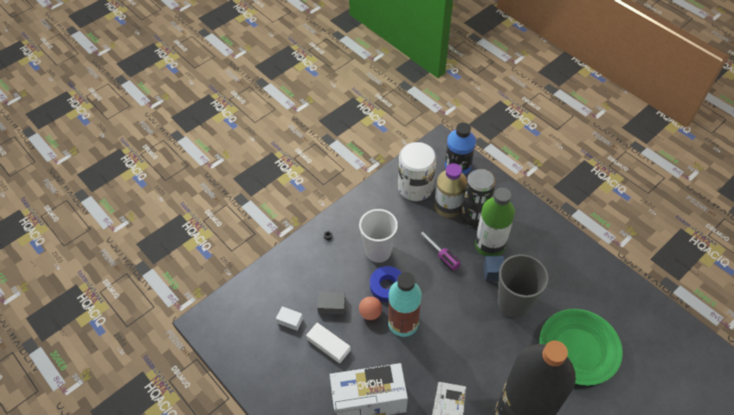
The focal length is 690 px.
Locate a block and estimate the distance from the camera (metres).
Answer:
(492,267), 1.311 metres

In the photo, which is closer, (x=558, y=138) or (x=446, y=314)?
(x=446, y=314)

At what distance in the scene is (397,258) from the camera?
136.6 cm

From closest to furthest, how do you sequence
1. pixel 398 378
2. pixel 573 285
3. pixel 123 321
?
pixel 398 378 < pixel 573 285 < pixel 123 321

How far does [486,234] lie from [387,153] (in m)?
1.078

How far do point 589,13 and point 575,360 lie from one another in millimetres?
1570

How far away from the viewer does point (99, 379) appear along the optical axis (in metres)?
1.907

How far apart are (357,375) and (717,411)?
0.624 meters

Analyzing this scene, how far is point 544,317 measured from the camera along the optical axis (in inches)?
50.72

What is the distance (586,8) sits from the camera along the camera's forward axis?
2410mm

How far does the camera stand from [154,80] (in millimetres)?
2559

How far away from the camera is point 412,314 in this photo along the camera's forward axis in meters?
1.200

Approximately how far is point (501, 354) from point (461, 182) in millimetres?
336

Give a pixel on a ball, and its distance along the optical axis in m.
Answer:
(370, 308), 1.260 m

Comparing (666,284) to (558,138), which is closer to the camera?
(666,284)

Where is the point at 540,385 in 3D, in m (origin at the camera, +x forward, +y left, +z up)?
(0.951, -0.239, -0.245)

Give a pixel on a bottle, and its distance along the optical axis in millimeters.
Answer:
(404, 305), 1172 millimeters

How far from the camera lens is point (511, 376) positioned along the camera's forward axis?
1.008m

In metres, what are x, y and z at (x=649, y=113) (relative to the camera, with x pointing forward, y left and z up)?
(2.429, -0.996, 0.331)

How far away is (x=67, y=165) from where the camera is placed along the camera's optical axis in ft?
7.670
